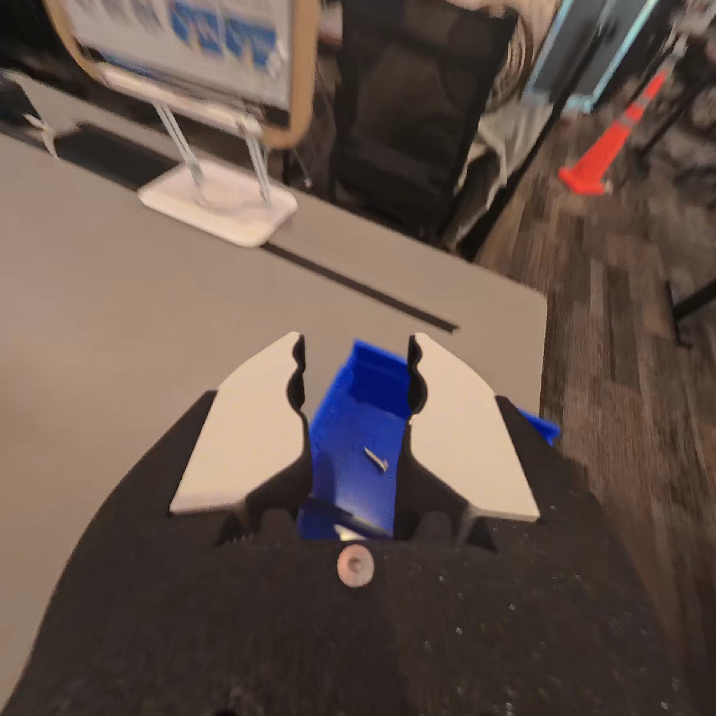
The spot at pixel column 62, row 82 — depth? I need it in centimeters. Approximately 204.4 cm
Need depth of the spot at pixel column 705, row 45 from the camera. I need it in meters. Approximately 3.106 m
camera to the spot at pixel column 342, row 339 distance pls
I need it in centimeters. Approximately 42.4 cm
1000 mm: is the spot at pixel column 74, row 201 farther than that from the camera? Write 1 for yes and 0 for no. 0
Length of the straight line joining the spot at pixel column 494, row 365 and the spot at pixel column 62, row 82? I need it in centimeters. Approximately 331.6 cm
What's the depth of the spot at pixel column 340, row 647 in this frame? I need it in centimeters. Approximately 4.1 cm
